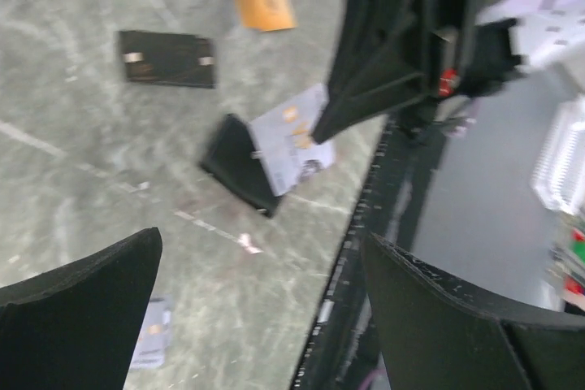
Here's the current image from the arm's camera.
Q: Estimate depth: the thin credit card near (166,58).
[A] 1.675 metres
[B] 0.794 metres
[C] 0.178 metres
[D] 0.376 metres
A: D
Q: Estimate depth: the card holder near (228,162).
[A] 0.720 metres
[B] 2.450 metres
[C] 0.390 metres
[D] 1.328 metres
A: C
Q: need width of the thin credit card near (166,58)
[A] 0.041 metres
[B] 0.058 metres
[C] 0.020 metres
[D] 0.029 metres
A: B
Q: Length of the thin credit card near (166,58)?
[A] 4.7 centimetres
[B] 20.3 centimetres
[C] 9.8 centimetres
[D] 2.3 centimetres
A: C
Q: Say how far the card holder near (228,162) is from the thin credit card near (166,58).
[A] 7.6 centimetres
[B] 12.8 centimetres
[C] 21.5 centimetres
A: B
